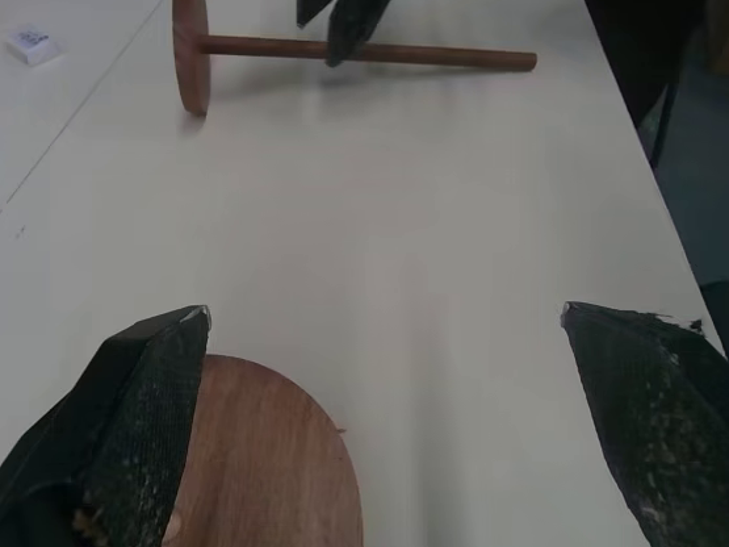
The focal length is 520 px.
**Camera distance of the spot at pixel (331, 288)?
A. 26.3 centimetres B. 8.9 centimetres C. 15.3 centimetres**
A

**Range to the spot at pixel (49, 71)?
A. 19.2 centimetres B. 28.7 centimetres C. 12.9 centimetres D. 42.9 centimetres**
D

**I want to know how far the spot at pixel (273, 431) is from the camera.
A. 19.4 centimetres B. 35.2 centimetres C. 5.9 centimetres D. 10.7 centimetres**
A

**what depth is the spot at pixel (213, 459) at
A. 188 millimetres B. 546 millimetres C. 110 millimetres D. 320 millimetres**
A

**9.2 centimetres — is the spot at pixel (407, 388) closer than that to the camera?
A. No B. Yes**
A

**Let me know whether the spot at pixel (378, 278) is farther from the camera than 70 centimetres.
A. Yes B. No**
B

